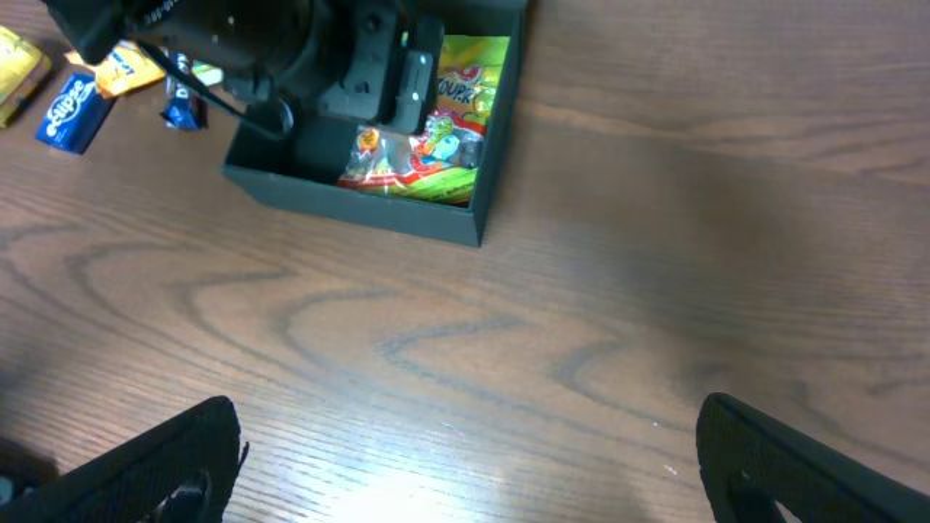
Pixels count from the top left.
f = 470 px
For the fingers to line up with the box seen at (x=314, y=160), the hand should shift 13.8 cm left.
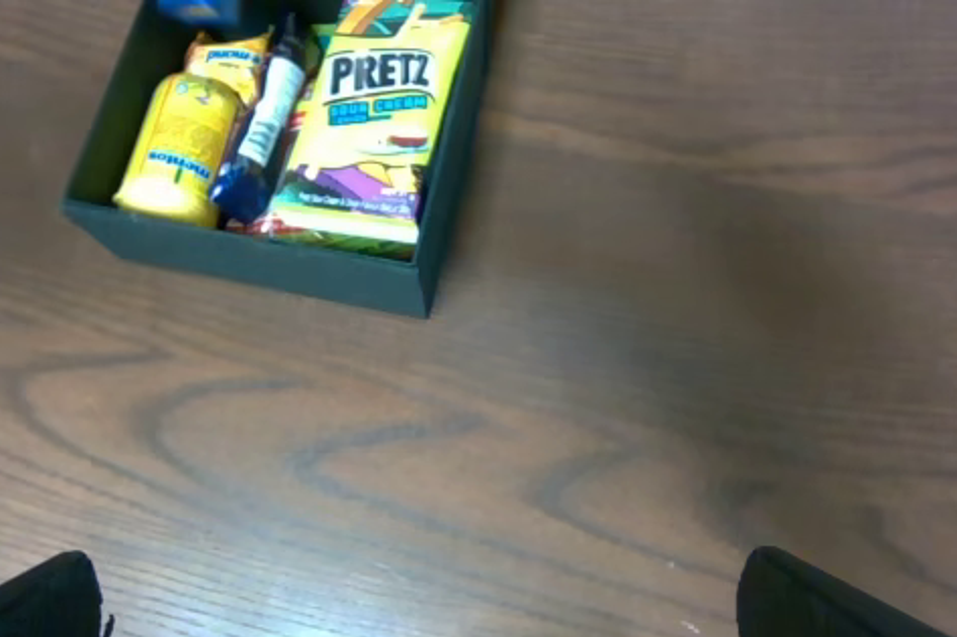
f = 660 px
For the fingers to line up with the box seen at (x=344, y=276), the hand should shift 3.6 cm left.
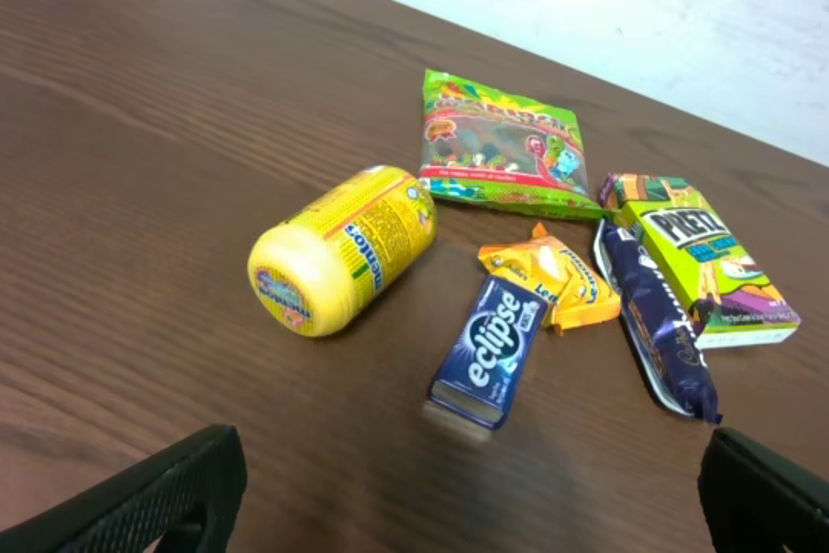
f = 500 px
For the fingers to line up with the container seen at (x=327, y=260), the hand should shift 6.2 cm left.
